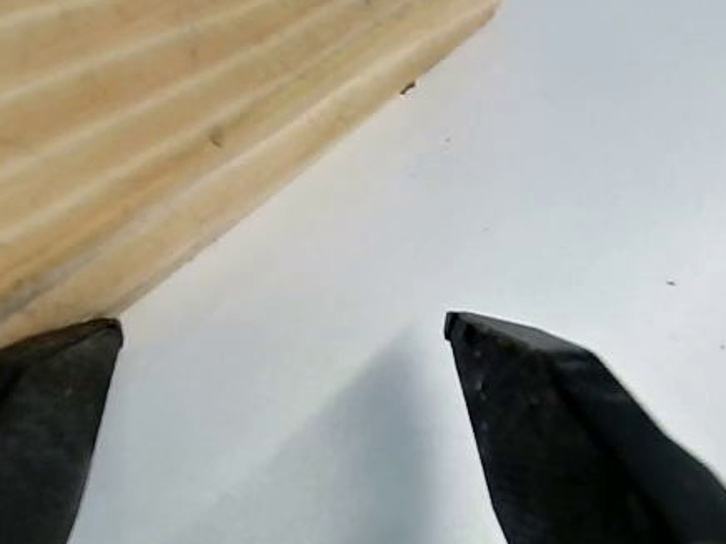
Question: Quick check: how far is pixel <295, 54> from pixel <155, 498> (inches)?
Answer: 4.0 in

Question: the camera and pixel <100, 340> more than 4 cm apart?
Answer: yep

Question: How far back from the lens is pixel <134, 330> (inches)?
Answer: 4.1 in

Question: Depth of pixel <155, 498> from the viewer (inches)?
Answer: 3.5 in

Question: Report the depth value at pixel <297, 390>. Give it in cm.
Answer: 10.6 cm

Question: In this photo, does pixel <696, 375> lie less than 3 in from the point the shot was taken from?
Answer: nope

